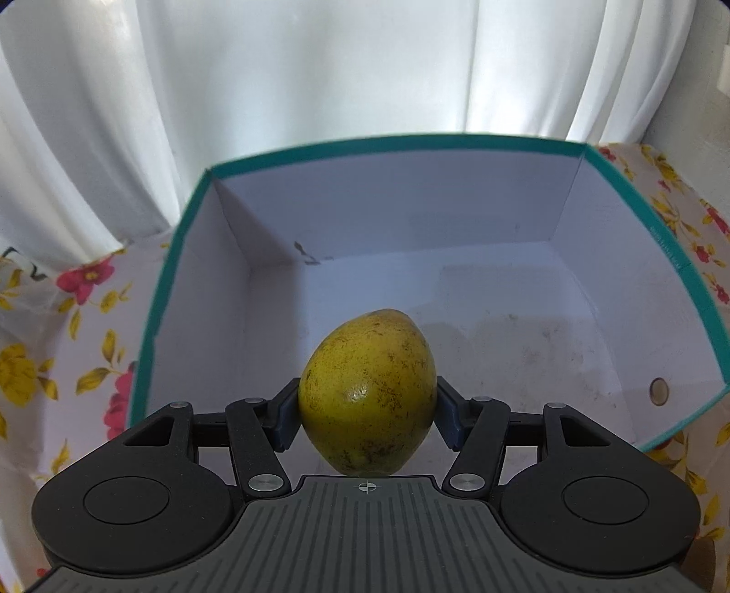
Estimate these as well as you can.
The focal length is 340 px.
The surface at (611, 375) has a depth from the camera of 205 mm.
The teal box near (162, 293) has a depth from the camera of 140 mm.
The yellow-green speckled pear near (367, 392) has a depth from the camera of 106 mm.
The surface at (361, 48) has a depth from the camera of 242 mm.
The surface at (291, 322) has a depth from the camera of 251 mm.
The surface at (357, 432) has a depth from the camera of 106 mm.
